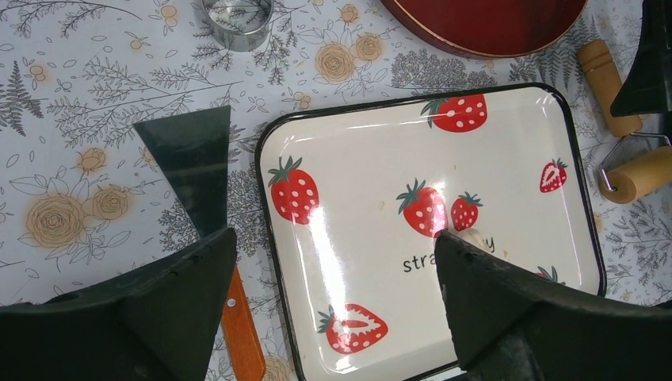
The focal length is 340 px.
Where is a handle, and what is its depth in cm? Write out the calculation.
Location: (596, 59)
Endpoints: (588, 43), (628, 133)
Size in the image = √((628 - 588)² + (133 - 43)²) = 98 px
Actual size ≈ 11.4 cm
Depth = focal length · actual size / size in the image = 340 · 11.4 / 98 = 39.6 cm
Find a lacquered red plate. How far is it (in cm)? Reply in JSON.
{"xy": [475, 28], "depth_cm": 37.4}
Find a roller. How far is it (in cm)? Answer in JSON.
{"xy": [640, 176], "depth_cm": 37.0}
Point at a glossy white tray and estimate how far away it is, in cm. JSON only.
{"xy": [344, 158], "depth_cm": 33.0}
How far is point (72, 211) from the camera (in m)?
0.275
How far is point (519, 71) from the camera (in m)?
0.390
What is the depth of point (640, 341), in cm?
4.8
